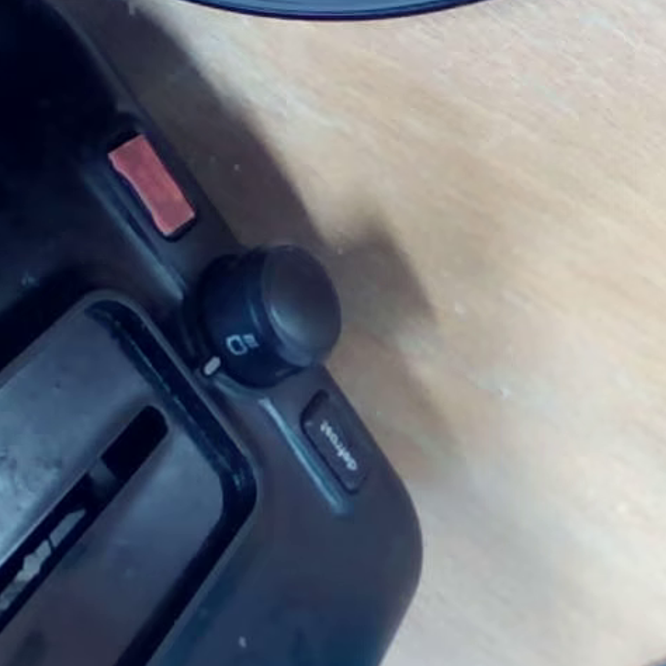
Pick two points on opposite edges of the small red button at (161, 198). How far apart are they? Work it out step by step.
True size ~ 2.4 cm
Opposite edges: (124, 143), (182, 229)
Apparent size = sqrt((182 - 124)**2 + (229 - 143)**2) = 104 px
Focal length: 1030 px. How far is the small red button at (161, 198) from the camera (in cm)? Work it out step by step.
Depth = focal length * true size / apparent size = 1030 * 2.4 / 104 = 23.8 cm
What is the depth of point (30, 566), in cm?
20.4
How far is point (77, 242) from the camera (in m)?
0.23
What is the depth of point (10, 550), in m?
0.20
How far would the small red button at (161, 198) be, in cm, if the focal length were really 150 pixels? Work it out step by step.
Depth = focal length * true size / apparent size = 150 * 2.4 / 104 = 3.5 cm
